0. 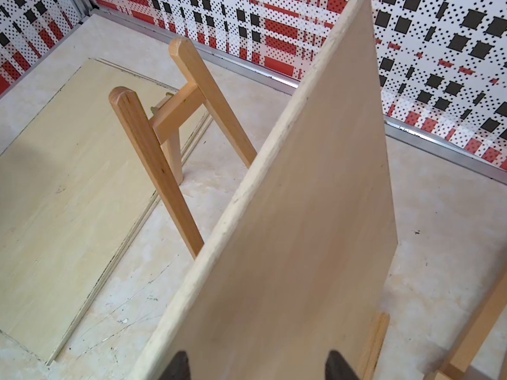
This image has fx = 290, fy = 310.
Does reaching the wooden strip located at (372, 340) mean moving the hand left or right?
right
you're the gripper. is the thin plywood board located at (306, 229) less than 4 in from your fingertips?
yes
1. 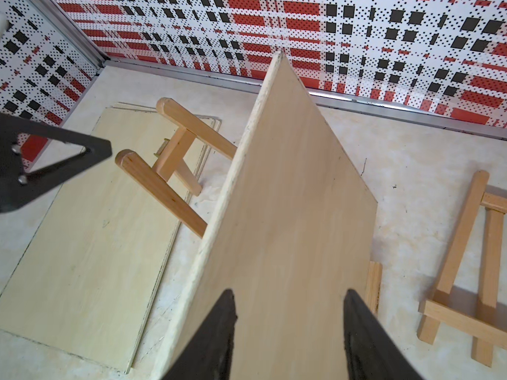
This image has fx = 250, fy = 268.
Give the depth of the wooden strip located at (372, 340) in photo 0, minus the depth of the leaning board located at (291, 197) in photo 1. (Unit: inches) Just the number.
5.3
